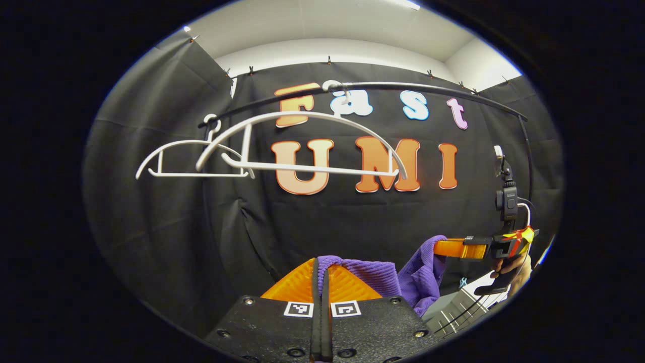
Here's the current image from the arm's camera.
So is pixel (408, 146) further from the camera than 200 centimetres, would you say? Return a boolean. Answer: false
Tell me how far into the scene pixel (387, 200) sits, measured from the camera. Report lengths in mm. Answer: It's 749 millimetres away.
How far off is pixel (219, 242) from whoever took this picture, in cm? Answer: Depth: 63.3 centimetres.
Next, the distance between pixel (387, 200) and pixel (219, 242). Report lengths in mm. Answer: Around 868 millimetres, point to point.
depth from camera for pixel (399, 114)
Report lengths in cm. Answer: I'd estimate 74.3 centimetres.
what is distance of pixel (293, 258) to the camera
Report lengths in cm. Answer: 82.5 centimetres from the camera.
